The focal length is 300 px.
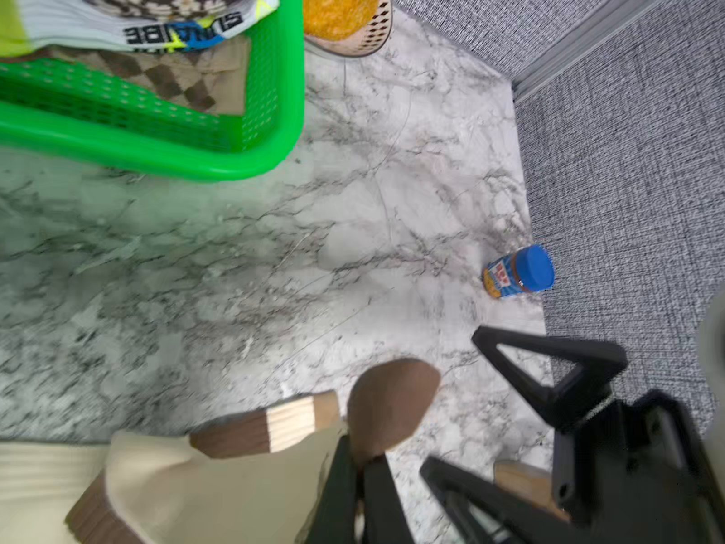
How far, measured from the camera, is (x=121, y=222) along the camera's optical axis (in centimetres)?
23.3

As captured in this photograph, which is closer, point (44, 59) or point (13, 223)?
point (13, 223)

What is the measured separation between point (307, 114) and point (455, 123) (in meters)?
0.265

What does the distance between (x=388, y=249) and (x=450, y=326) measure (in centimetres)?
13.2

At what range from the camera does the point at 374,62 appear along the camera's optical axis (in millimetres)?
417

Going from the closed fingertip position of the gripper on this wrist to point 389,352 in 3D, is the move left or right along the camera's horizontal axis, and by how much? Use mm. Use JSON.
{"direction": "right", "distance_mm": 34}

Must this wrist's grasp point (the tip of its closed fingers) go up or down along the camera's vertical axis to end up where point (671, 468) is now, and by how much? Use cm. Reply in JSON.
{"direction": "down", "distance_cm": 2.3}

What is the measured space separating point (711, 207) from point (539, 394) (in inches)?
18.60

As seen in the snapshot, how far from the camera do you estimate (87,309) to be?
213 millimetres

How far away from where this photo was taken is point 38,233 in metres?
0.206

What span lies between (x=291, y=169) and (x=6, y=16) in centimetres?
20.3

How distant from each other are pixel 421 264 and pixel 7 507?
397 mm

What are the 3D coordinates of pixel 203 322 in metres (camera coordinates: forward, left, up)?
(0.252, 0.135, -0.041)

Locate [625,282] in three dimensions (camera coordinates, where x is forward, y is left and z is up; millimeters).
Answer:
(513, -432, -17)

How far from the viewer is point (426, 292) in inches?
15.58

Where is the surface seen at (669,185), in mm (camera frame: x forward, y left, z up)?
(479, -465, 124)

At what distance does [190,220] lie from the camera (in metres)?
0.260

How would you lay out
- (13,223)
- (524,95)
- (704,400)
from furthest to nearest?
(524,95)
(704,400)
(13,223)

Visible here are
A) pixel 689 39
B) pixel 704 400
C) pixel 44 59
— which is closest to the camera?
pixel 44 59

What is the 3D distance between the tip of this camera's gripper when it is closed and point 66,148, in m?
0.197

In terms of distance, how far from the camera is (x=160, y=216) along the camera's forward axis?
0.816ft

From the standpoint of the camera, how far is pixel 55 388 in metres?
0.197

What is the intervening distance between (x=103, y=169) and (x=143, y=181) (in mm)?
26

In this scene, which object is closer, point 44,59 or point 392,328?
point 44,59

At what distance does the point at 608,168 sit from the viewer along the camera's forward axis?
542 mm

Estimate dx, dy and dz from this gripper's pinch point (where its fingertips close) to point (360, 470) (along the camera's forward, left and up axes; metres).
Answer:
(-0.016, -0.002, 0.004)

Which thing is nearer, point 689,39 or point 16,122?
point 16,122
